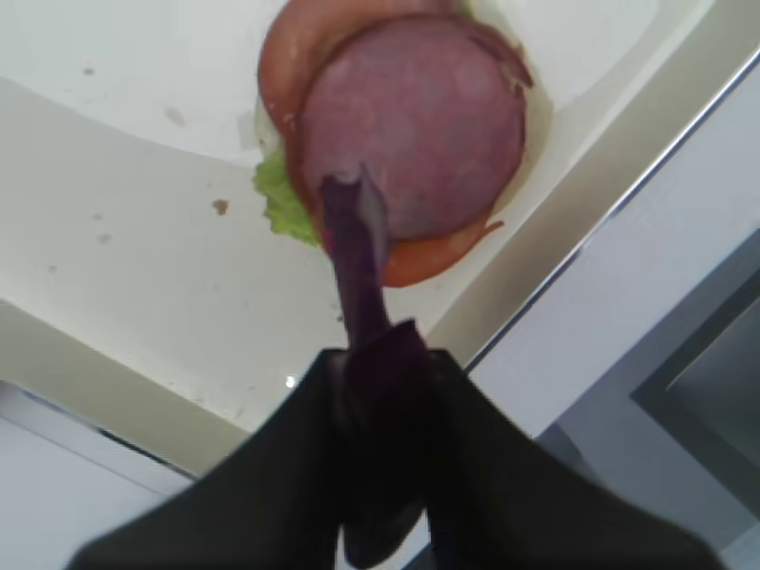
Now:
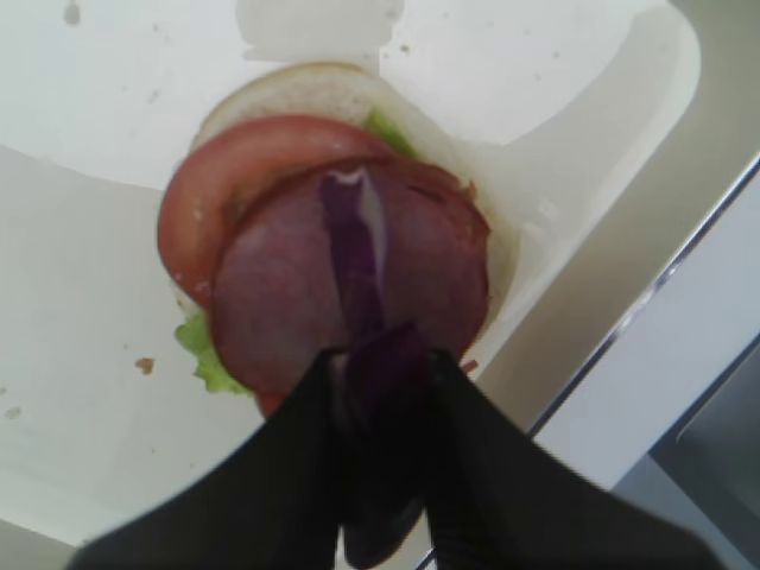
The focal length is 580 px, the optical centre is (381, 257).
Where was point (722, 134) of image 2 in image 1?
[732, 34]
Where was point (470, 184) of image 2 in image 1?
[519, 46]
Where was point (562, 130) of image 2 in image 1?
[597, 24]
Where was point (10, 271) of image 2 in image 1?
[119, 106]
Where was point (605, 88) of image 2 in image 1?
out of view
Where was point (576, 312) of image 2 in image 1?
[593, 187]
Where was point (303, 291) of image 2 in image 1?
[374, 121]
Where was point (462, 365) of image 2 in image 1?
[489, 235]
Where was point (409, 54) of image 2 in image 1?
out of view
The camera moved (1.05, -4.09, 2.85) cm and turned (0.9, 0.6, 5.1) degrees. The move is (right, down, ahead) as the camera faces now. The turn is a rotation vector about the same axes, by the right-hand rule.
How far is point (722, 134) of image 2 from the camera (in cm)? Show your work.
Same point in image 1: (732, 34)
Lens distortion: small
Corrected for the turn = (732, 34) rotated by (-0.9, -0.6, -5.1) degrees = (701, 16)
Disparity in y = 16 - 134 = -118 px
Pixels from centre = 16 - 257 = -241 px
Depth = (focal length * move down - pixels from centre * move ahead) / disparity = (580 * (-4.09) - (-241) * 2.85) / (-118) = (-2372.2 - (-686.85)) / (-118) = -1685.35 / (-118) = 14.3 cm
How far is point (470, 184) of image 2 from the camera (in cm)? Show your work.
Same point in image 1: (519, 46)
Lens distortion: small
Corrected for the turn = (519, 46) rotated by (-0.9, -0.6, -5.1) degrees = (493, 46)
Disparity in y = 46 - 184 = -138 px
Pixels from centre = 46 - 257 = -211 px
Depth = (focal length * move down - pixels from centre * move ahead) / disparity = (580 * (-4.09) - (-211) * 2.85) / (-138) = (-2372.2 - (-601.35)) / (-138) = -1770.85 / (-138) = 12.8 cm
